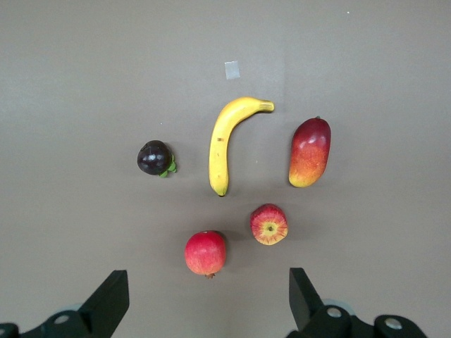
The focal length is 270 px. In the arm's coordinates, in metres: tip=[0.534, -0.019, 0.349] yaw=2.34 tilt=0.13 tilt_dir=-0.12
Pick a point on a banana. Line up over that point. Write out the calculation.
Banana: pixel (225, 139)
Where the gripper would land: (241, 173)
Gap right in the image ≈ -0.025 m
Gap up in the image ≈ 0.065 m
Image right, in the arm's axes = (cos(yaw), sin(yaw)) = (cos(2.34), sin(2.34)) = (-0.696, 0.718)
Image up, in the arm's axes = (-sin(yaw), cos(yaw)) = (-0.718, -0.696)
Move = gap right × image right + gap up × image up = -0.025 × (-0.696, 0.718) + 0.065 × (-0.718, -0.696) = (-0.029, -0.063) m
New position = tip + move = (0.534, -0.019) + (-0.029, -0.063) = (0.505, -0.082) m
Length of the move = √((-0.029)² + (-0.063)²) = 0.069 m
Lined up before moving (within 0.02 m)? 0.069 ≥ 0.02, so no
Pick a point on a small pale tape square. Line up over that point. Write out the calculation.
Small pale tape square: pixel (231, 70)
Where the gripper would land: (241, 173)
Gap right in the image ≈ -0.014 m
Gap up in the image ≈ 0.186 m
Image right, in the arm's axes = (cos(yaw), sin(yaw)) = (cos(2.34), sin(2.34)) = (-0.696, 0.718)
Image up, in the arm's axes = (-sin(yaw), cos(yaw)) = (-0.718, -0.696)
Move = gap right × image right + gap up × image up = -0.014 × (-0.696, 0.718) + 0.186 × (-0.718, -0.696) = (-0.124, -0.140) m
New position = tip + move = (0.534, -0.019) + (-0.124, -0.140) = (0.410, -0.159) m
Length of the move = √((-0.124)² + (-0.140)²) = 0.187 m
Lined up before moving (within 0.02 m)? 0.187 ≥ 0.02, so no
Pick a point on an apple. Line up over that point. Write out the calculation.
Apple: pixel (268, 224)
Where the gripper would land: (241, 173)
Gap right in the image ≈ 0.049 m
Gap up in the image ≈ -0.078 m
Image right, in the arm's axes = (cos(yaw), sin(yaw)) = (cos(2.34), sin(2.34)) = (-0.696, 0.718)
Image up, in the arm's axes = (-sin(yaw), cos(yaw)) = (-0.718, -0.696)
Move = gap right × image right + gap up × image up = 0.049 × (-0.696, 0.718) + (-0.078) × (-0.718, -0.696) = (0.022, 0.089) m
New position = tip + move = (0.534, -0.019) + (0.022, 0.089) = (0.556, 0.070) m
Length of the move = √(0.022² + 0.089²) = 0.092 m
Lined up before moving (within 0.02 m)? 0.092 ≥ 0.02, so no
